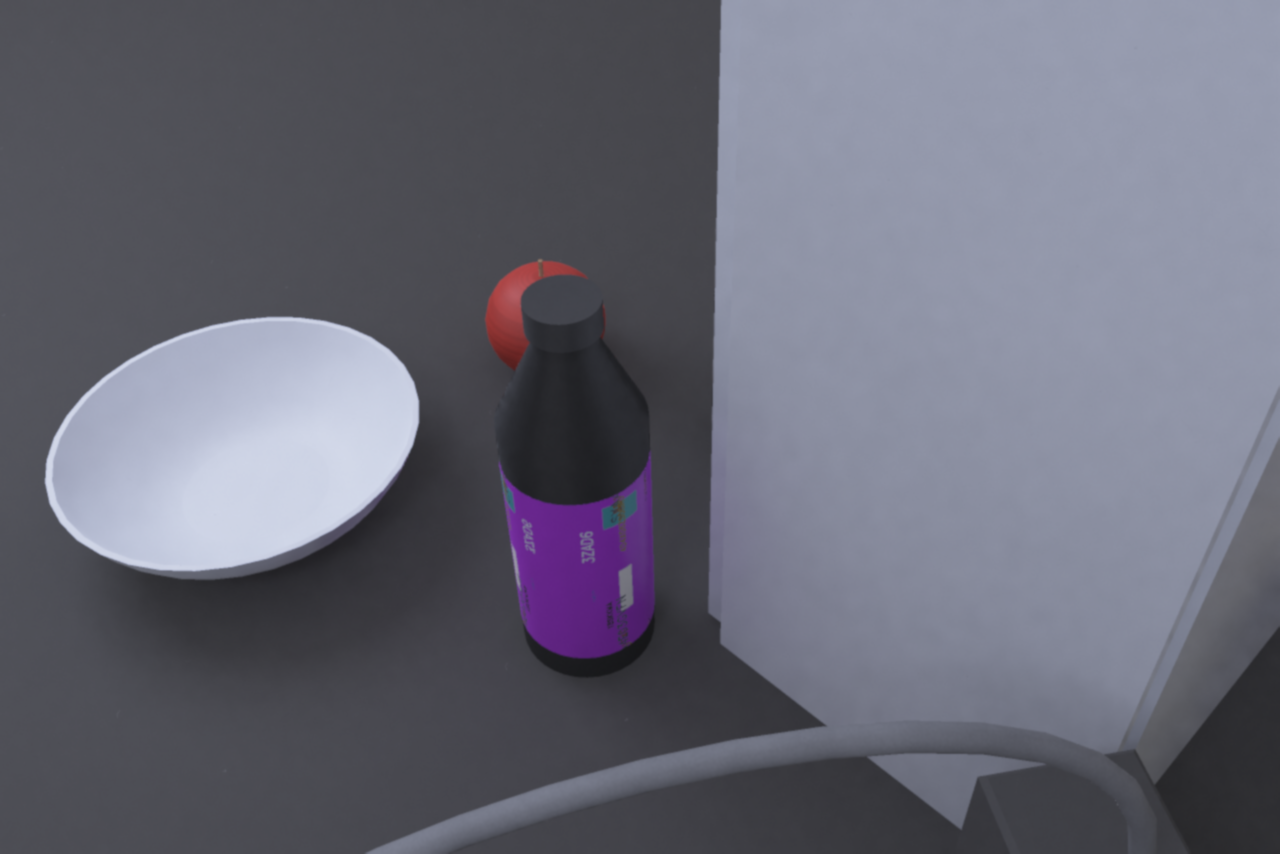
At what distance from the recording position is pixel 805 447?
1.457 ft

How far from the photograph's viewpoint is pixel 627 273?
77.9 centimetres

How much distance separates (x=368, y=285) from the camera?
0.776 meters

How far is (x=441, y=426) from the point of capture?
0.680 m

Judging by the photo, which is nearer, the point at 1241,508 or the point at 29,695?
the point at 1241,508

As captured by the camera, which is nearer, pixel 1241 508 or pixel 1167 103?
pixel 1167 103

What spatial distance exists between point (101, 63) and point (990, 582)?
0.888m

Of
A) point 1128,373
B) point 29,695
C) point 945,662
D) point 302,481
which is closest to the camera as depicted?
point 1128,373

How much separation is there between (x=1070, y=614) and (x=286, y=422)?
0.444m

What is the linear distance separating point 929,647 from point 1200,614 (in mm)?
110

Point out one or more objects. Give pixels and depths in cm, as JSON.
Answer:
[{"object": "bowl", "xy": [233, 447], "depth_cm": 66.6}]

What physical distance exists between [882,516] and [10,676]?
1.332ft

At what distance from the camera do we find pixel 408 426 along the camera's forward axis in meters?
0.624

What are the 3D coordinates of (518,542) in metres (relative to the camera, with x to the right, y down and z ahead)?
(-0.051, 0.048, 0.512)

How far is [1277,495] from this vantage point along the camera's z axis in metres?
0.357

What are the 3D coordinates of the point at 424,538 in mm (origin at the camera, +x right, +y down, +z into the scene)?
(-109, 56, 620)

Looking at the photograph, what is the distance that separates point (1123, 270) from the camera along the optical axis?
0.309 metres

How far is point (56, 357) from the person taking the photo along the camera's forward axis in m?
0.732
